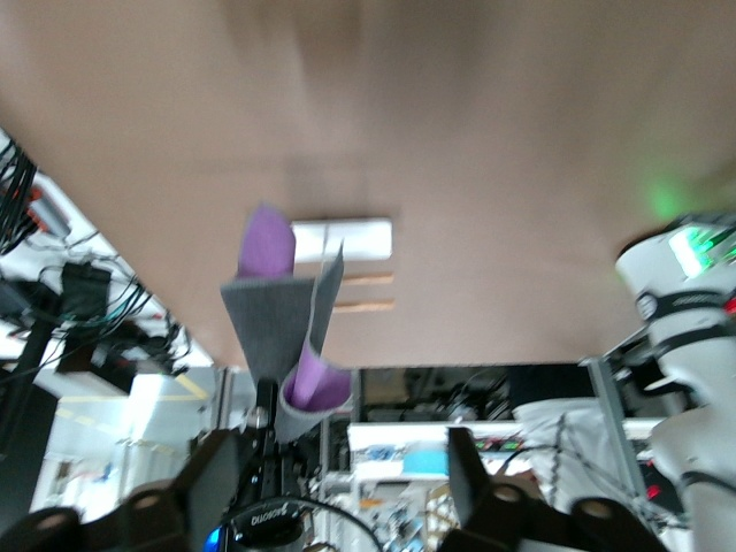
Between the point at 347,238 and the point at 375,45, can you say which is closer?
the point at 375,45

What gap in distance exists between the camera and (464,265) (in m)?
0.858

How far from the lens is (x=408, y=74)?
0.504m

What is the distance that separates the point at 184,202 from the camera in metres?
0.685

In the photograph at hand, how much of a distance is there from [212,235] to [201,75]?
1.019 feet

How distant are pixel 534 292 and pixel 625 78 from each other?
52.2 centimetres

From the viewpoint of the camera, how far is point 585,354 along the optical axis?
1289 mm

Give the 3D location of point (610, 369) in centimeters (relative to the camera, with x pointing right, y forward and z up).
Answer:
(73.2, 135.4, -28.2)

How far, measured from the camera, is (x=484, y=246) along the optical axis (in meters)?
0.805

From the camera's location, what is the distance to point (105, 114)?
543mm

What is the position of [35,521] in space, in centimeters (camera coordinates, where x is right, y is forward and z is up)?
(-7.5, 9.9, -5.4)

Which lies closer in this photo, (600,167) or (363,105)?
(363,105)

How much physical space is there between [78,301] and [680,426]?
115.4 centimetres

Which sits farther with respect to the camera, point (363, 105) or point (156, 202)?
point (156, 202)

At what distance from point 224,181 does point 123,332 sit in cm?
60.9

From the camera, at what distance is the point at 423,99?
534 mm

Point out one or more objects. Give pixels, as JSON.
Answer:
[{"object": "towel", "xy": [282, 311]}, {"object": "rack", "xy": [345, 240]}]

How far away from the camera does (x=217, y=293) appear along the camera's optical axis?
3.057ft
